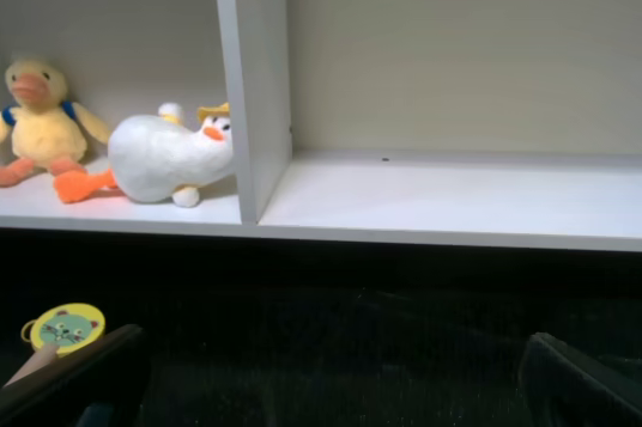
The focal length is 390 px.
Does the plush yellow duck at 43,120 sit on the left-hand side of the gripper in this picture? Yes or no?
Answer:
yes
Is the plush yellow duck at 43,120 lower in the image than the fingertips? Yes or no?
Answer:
No.
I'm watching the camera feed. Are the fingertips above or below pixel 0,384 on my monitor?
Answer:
The fingertips appear above pixel 0,384 in the picture.
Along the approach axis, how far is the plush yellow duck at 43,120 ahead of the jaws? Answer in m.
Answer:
About 0.309 m, forward only.
